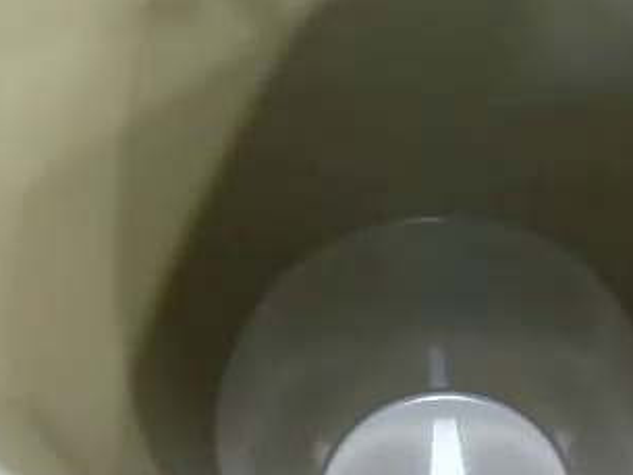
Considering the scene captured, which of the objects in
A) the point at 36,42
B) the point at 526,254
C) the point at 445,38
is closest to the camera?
the point at 36,42

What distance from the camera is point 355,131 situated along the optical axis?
0.135 meters

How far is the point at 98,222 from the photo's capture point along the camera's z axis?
110 millimetres

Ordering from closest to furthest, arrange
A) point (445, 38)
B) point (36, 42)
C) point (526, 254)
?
point (36, 42) < point (445, 38) < point (526, 254)

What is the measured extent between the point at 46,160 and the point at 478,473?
97 mm

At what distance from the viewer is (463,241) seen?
147mm

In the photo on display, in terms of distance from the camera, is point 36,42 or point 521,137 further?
point 521,137

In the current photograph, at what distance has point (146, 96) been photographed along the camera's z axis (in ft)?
0.370

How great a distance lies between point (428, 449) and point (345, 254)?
4.2 cm

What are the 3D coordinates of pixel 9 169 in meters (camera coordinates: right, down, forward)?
(-0.040, -0.008, 0.092)

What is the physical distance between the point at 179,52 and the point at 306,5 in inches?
0.86

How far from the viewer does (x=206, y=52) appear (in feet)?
0.381

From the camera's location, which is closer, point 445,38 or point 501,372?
point 445,38

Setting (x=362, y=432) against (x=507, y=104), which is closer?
(x=507, y=104)

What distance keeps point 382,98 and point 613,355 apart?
2.56 inches

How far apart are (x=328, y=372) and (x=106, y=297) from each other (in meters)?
0.054

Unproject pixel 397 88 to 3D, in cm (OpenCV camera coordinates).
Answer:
(1.4, -2.6, 12.9)

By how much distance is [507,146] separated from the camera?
13.2 cm

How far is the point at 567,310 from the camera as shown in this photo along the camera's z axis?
0.140 meters

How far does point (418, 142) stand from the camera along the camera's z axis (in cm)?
13.6

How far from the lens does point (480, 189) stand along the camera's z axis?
141 millimetres

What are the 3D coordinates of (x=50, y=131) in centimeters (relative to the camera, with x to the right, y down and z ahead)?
(-3.7, -1.4, 9.9)

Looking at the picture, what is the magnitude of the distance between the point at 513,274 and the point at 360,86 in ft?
0.159
